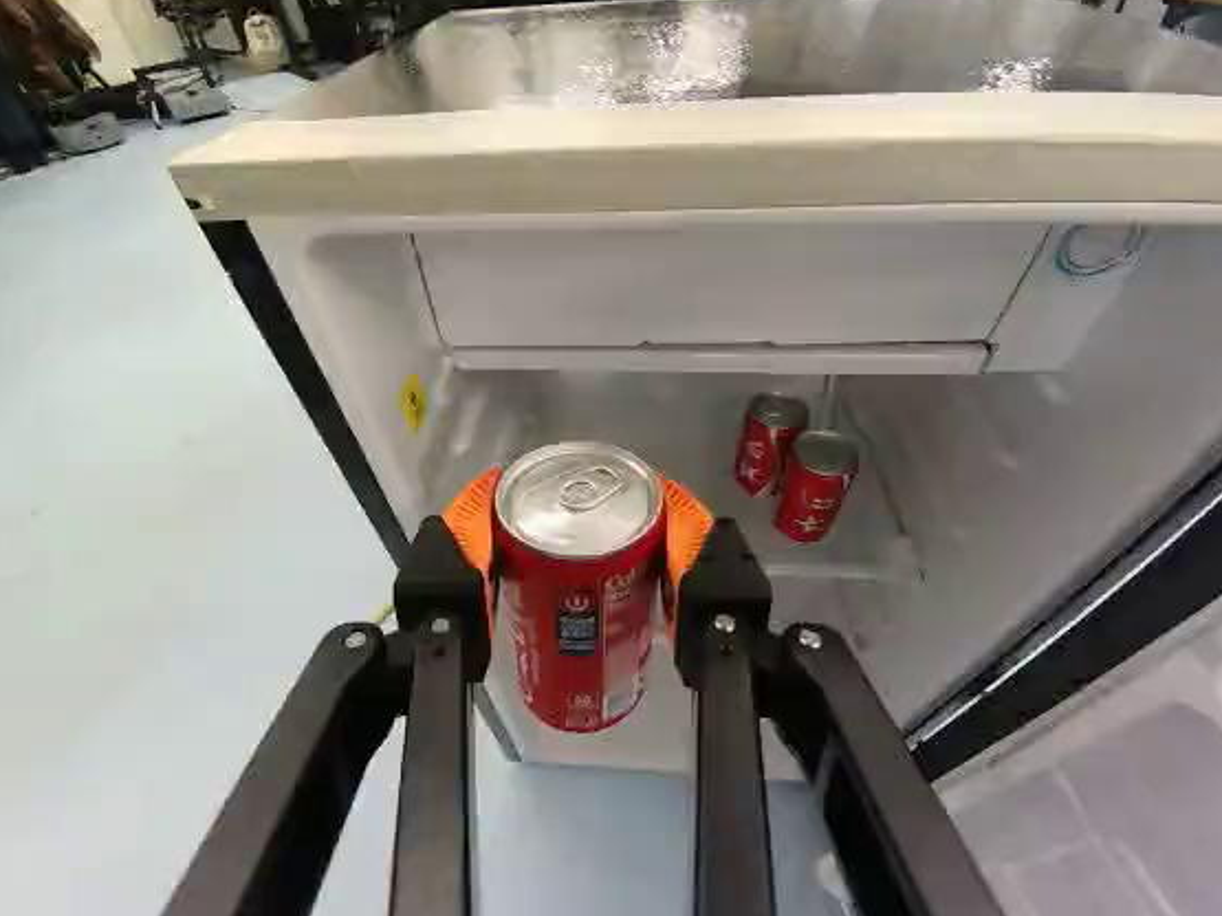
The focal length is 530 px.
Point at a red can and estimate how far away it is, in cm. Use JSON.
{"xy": [820, 470], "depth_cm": 44.4}
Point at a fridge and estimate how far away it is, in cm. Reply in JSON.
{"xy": [1002, 280], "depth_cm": 27.5}
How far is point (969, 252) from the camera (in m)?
0.263
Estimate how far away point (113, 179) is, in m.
2.757
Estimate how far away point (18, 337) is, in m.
1.643
